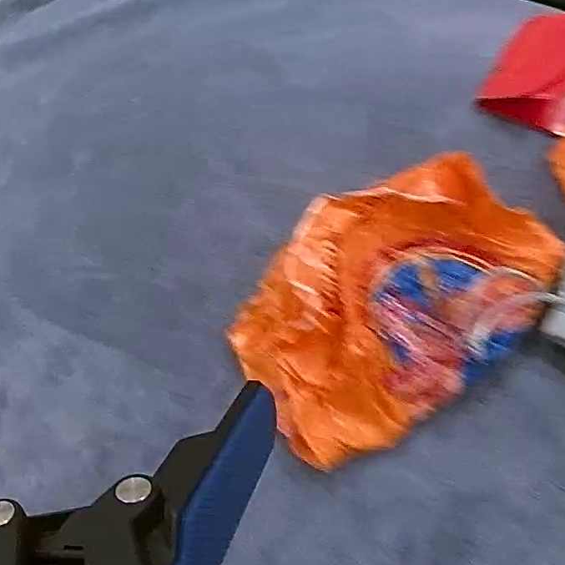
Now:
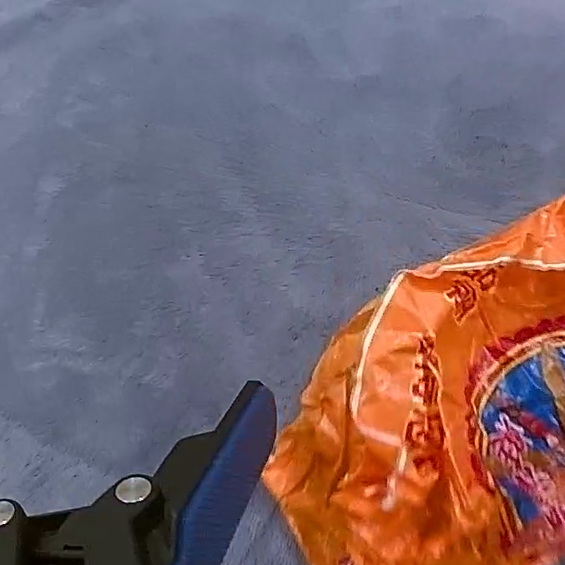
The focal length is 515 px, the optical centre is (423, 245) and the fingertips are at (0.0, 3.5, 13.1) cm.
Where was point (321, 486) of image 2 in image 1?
[266, 335]
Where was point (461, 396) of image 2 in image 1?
[359, 276]
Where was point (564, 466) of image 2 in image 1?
[432, 334]
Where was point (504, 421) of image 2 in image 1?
[389, 299]
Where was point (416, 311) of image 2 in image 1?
[330, 219]
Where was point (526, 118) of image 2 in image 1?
[429, 113]
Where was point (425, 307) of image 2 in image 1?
[337, 217]
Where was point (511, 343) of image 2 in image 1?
[396, 250]
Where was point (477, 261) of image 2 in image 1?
[371, 192]
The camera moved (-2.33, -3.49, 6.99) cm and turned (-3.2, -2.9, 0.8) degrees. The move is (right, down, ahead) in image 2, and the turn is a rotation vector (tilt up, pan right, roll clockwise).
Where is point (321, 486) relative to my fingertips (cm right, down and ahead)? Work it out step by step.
Same point in image 1: (266, 335)
Lens distortion: too large to triangulate
Depth ≈ 11.3 cm
Right of the camera ≈ -2.5 cm
Down from the camera ≈ 5.8 cm
Offset = (right, down, depth) - fingertips = (-2.5, 5.8, 11.3) - (0.0, 3.5, 13.1) = (-2.5, 2.3, -1.8) cm
If I closed now, would that point be between the fingertips? no
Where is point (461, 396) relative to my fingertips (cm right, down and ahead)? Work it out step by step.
Same point in image 1: (359, 276)
Lens distortion: small
With the camera's turn undone = (359, 276) rotated by (3.2, 2.9, -0.8) degrees = (386, 248)
Parallax in y = 248 - 396 = -148 px
Pixels from centre = 248 - 245 = 3 px
Depth = (focal length · move down - pixels from centre · move ahead) / parallax = (515 · (-3.49) - 3 · 6.99) / (-148) = (-1797.35 - 20.97) / (-148) = -1818.32 / (-148) = 12.3 cm
Right of the camera = (x - centre x) · depth / focal length = (461 - 423) · 12.3 / 515 = 0.9 cm
Down from the camera = (y - centre y) · depth / focal length = (396 - 245) · 12.3 / 515 = 3.6 cm
Offset = (right, down, depth) - fingertips = (0.9, 3.6, 12.3) - (0.0, 3.5, 13.1) = (0.9, 0.1, -0.8) cm
If I closed now, would that point be between the fingertips? yes
